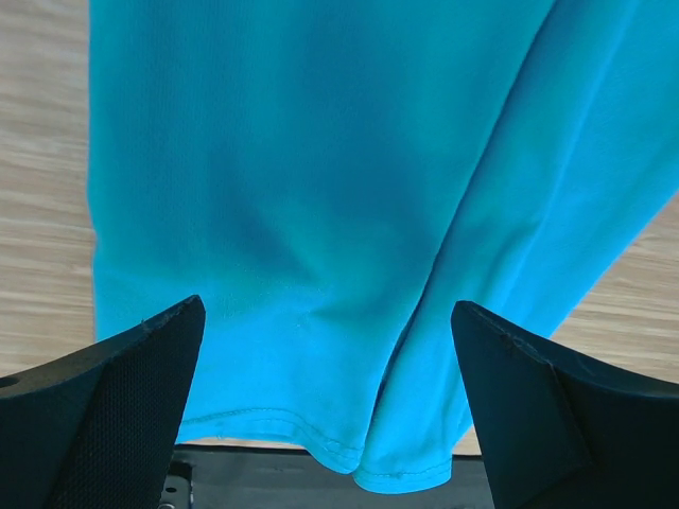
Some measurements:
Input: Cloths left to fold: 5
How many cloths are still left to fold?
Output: 5 cloths
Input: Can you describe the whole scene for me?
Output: A smooth blue-teal fabric with a long fold running through it is spread over a light wood-grain surface. Its stitched bottom edge hangs over a dark grey strip at the bottom of the view. Two black gripper fingers point inward from the left and right.
Input: Measured from the camera, is the hem @ (320,445) farther than the surface at (118,222)? Write 1 for yes and 0 for no.
Output: 1
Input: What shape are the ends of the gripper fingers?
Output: They taper to blunt, slightly rounded tips.
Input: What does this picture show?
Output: A bright teal-blue cloth lies on a wood-grain surface, with two dark gripper fingers reaching in from the lower corners.
Input: Which has the larger distance to the camera, the surface at (280,466) or the surface at (127,327)? Reply in plain English.
Output: It would be the surface at (280,466).
Input: Find the distance between the surface at (416,476) and the hem @ (320,445). Reply in plain English.
Output: It comes to 2.3 in.
